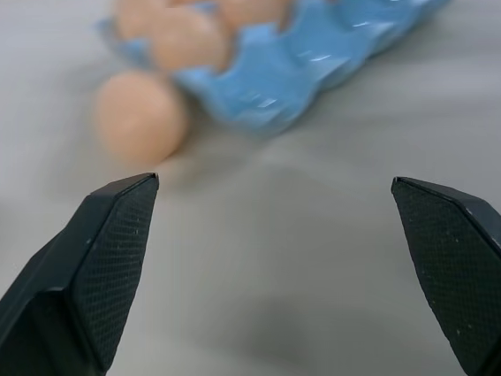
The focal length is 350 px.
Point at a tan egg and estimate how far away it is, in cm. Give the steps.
Location: (187, 39)
Opposite edges: (150, 39), (229, 39)
Size in pixels = 229 - 150 = 79 px
True size ≈ 3.9 cm
Depth = focal length * true size / size in pixels = 350 * 3.9 / 79 = 17.3 cm
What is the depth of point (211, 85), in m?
0.165
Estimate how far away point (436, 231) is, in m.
0.080
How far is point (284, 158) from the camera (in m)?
0.163
